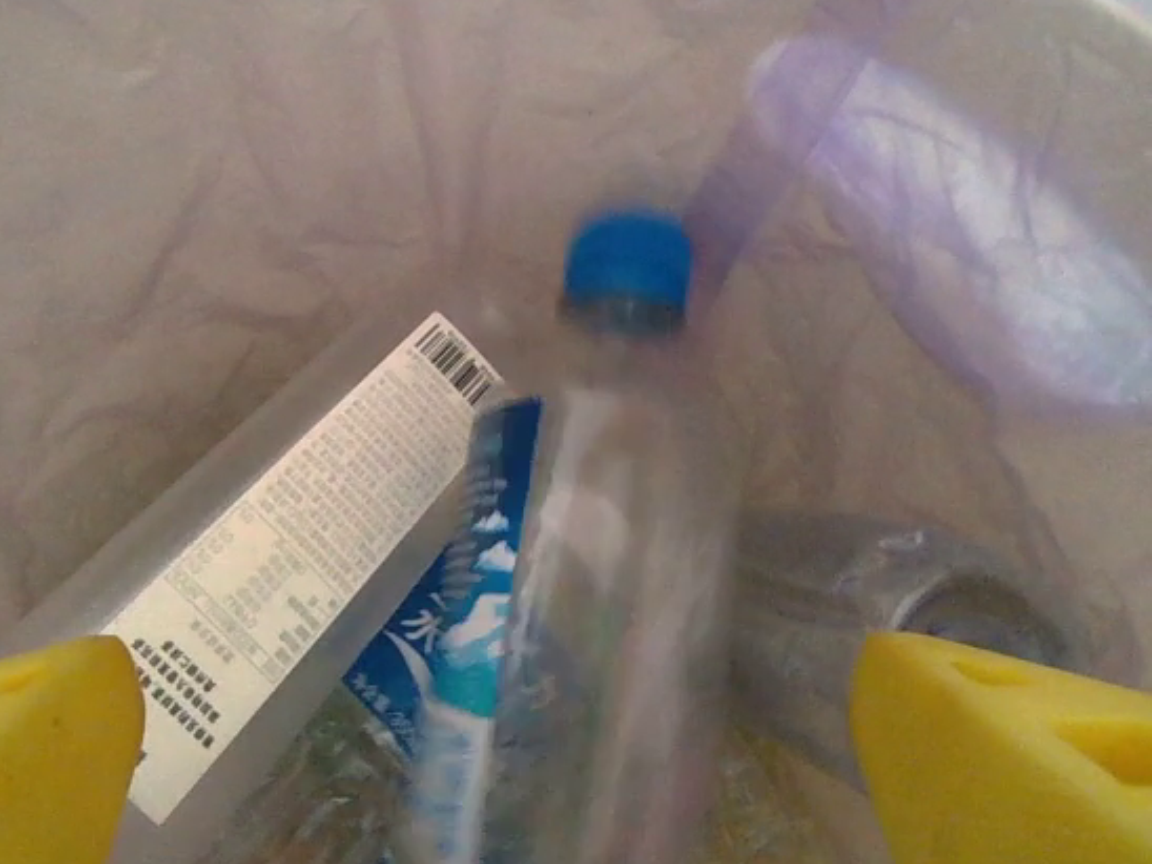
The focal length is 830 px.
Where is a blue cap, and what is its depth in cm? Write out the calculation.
Pixel: (631, 251)
Edge pixels: (568, 252), (691, 260)
Apparent size = √((691 − 568)² + (260 − 252)²) = 123 px
Physical size ≈ 2.9 cm
Depth = focal length × physical size ÷ apparent size = 830 × 2.9 ÷ 123 = 19.6 cm
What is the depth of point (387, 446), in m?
0.190
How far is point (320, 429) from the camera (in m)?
0.187
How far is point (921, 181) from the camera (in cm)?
13.8
